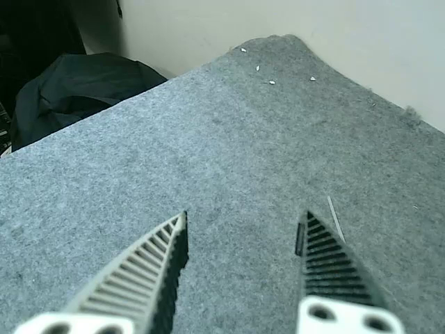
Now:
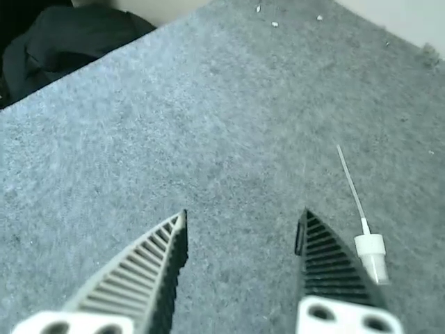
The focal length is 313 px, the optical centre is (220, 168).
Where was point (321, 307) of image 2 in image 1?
on the gripper
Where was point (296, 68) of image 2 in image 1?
[291, 123]
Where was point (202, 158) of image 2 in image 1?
[202, 203]
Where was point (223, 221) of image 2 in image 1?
[219, 266]
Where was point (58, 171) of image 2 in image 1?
[65, 210]
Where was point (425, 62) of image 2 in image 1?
[408, 123]
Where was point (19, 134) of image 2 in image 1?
[30, 173]
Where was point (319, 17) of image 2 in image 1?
[312, 78]
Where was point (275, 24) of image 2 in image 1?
[272, 82]
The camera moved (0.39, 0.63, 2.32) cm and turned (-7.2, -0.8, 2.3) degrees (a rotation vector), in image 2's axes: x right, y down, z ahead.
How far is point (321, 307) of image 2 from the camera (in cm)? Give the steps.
Match in image 1: it moves with the camera, so can't triangulate
Depth by eye ≈ 7.6 cm
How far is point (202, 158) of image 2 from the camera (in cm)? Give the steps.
Match in image 1: (202, 203)
Lens distortion: small
Corrected for the turn = (202, 203) rotated by (7.2, 0.8, -2.3) degrees = (207, 164)
Disparity in y = 164 − 158 = 6 px, too small to triangulate
Depth by eye ≈ 33.4 cm
